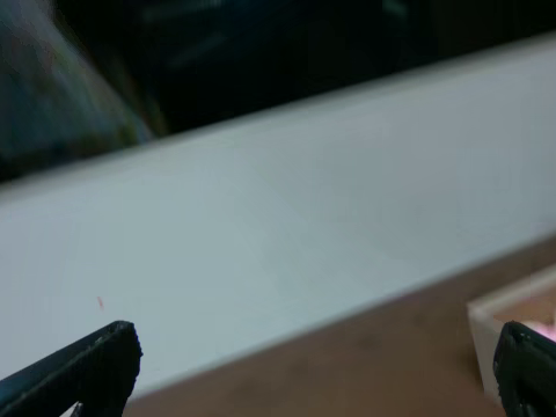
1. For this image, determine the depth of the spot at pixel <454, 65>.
63.3 centimeters
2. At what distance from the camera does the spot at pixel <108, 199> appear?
57.8 centimeters
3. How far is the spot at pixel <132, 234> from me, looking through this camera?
58.8 centimeters
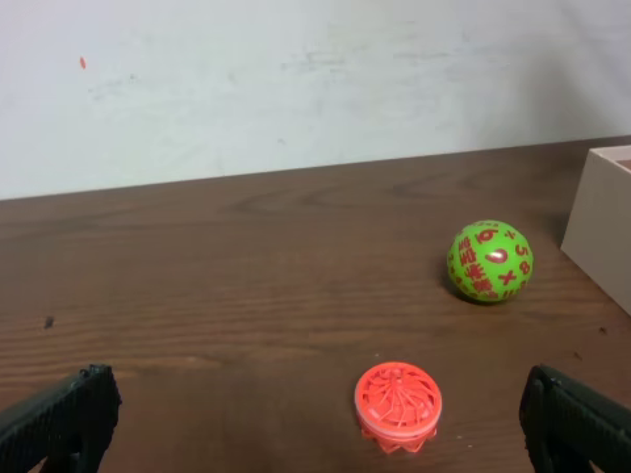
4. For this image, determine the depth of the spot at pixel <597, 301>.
35.2 centimeters
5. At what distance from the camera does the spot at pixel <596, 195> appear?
35.2 centimeters
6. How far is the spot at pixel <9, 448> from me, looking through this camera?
6.3 centimeters
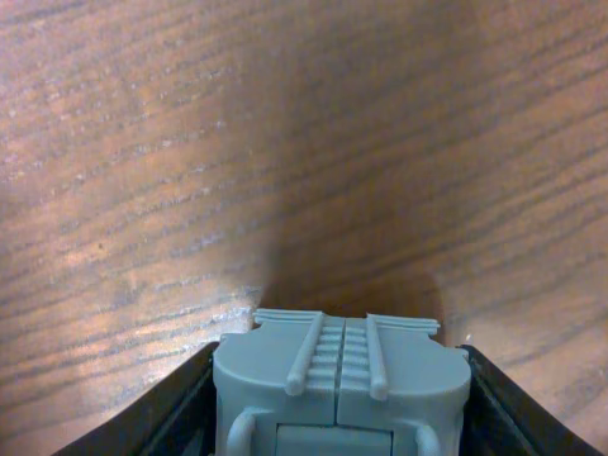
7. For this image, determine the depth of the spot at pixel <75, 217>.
13.7 centimeters
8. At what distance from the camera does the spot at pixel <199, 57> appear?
12.7 centimeters
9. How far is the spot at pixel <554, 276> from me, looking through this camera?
11.7 centimeters
